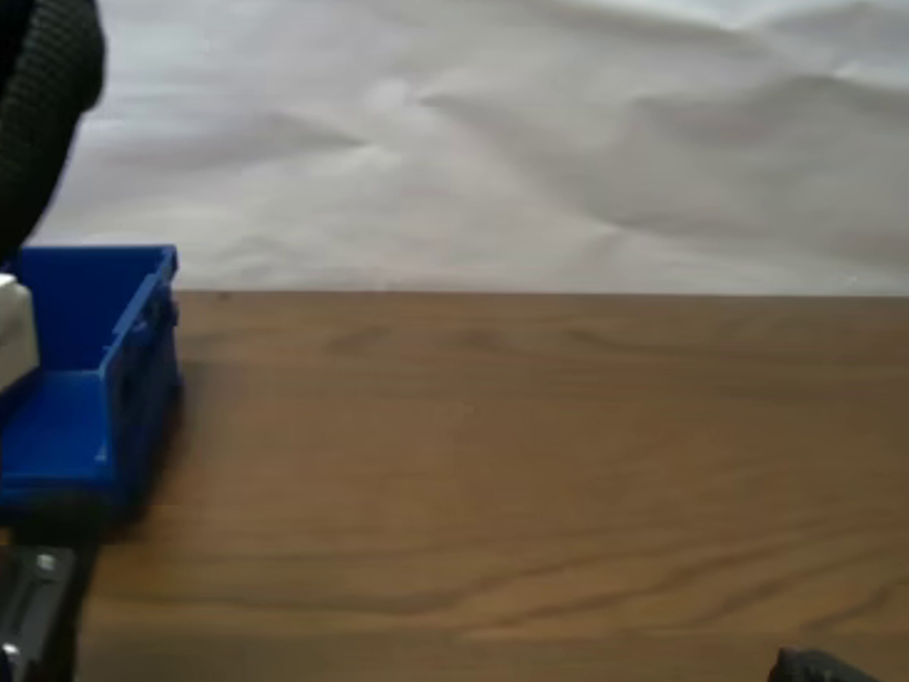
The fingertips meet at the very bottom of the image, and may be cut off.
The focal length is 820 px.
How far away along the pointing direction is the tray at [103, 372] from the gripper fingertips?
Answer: 23.1 cm
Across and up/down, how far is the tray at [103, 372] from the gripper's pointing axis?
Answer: left 12.7 cm, down 7.6 cm
